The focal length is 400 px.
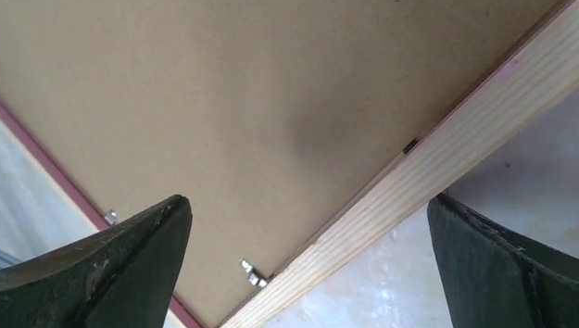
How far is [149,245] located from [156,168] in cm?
13.9

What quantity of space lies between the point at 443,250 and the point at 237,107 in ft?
0.34

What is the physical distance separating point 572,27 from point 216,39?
13.0 cm

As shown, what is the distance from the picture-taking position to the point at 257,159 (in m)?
0.19

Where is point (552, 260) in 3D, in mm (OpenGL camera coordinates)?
(56, -21, -82)

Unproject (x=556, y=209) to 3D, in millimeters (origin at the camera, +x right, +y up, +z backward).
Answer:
(84, -14, -120)

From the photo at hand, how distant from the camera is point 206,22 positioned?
6.72 inches

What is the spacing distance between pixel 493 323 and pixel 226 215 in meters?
0.15

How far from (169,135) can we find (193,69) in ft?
0.16

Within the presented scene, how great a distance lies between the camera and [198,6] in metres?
0.17

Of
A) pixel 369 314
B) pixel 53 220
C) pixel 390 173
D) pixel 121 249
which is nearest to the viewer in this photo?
pixel 121 249

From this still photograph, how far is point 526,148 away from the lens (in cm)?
11.6

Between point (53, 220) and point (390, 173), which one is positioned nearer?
point (390, 173)

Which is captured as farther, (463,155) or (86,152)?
(86,152)

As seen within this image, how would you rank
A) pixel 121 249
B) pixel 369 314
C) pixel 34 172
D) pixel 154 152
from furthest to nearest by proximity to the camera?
pixel 34 172 → pixel 154 152 → pixel 369 314 → pixel 121 249

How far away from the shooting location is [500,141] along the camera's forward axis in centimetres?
12.0

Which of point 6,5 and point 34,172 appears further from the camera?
point 34,172

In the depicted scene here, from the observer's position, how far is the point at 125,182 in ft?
0.91

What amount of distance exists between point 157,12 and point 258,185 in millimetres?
93

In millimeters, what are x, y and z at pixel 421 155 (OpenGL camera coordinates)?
(46, 3, -138)

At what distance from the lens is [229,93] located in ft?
0.59

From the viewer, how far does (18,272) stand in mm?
82

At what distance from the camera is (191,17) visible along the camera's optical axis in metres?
0.17
